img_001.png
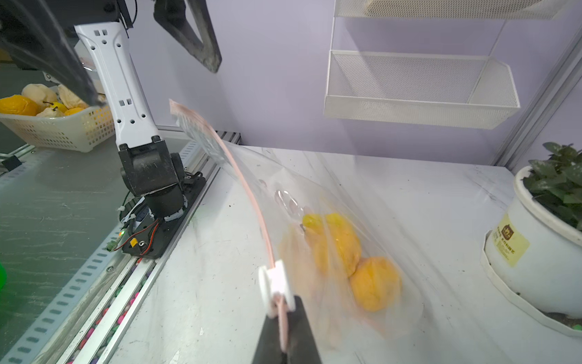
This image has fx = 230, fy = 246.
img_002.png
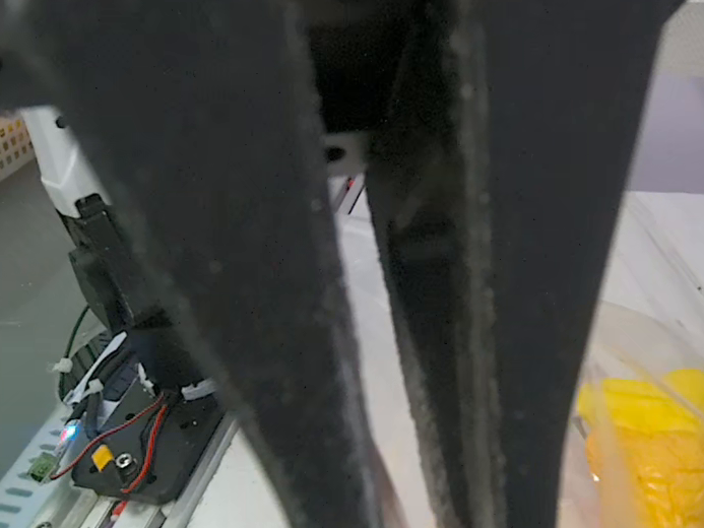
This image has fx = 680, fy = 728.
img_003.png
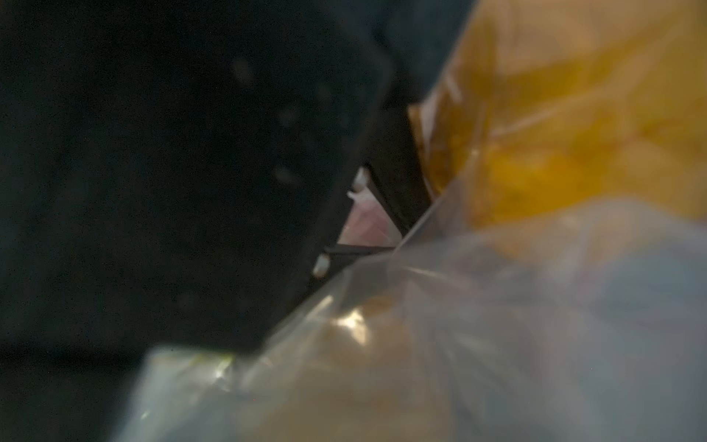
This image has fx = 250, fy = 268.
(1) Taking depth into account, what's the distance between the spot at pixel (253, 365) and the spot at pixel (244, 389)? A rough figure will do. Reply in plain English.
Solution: Approximately 8 mm.
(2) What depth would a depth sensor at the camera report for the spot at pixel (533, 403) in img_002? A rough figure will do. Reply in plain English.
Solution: The camera is 70 mm from the spot at pixel (533, 403) in img_002.
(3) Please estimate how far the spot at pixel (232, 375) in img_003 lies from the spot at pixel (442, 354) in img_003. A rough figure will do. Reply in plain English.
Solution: I get 81 mm.
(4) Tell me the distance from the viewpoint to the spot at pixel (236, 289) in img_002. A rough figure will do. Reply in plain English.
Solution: The camera is 63 mm from the spot at pixel (236, 289) in img_002.
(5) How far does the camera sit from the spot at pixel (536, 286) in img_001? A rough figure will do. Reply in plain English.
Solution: Approximately 327 mm.
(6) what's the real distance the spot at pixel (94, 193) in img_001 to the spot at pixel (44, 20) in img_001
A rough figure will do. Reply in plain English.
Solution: Approximately 520 mm.
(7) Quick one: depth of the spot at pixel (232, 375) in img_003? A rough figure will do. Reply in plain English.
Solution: The camera is 94 mm from the spot at pixel (232, 375) in img_003.
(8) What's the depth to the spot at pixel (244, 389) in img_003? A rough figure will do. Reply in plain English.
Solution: Somewhere near 79 mm.
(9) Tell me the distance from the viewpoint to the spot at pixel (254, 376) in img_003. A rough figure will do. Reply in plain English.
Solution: Its depth is about 88 mm.
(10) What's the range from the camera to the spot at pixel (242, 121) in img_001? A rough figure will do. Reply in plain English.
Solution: 685 mm, roughly.
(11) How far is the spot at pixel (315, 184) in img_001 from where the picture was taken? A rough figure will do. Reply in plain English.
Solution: It's 539 mm away.
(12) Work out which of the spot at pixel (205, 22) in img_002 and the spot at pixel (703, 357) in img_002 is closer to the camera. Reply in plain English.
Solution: It looks like the spot at pixel (205, 22) in img_002 is nearer.
